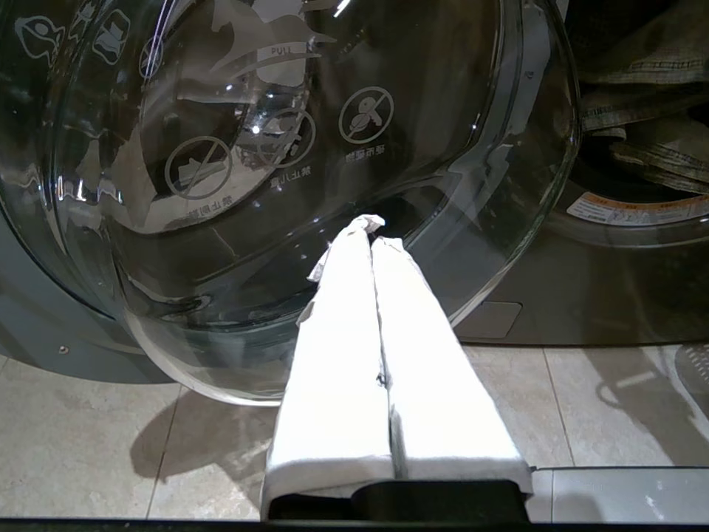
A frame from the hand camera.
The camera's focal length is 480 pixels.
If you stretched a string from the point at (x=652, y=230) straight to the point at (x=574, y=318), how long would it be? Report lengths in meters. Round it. 0.20 metres.
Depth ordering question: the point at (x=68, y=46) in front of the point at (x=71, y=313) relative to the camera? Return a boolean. True
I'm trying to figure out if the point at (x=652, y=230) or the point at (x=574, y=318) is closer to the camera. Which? The point at (x=652, y=230).
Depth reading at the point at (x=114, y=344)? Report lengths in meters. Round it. 0.39 metres.
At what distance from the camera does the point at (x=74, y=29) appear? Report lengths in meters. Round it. 0.23 metres.
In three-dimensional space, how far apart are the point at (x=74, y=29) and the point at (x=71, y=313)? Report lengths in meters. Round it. 0.20 metres.
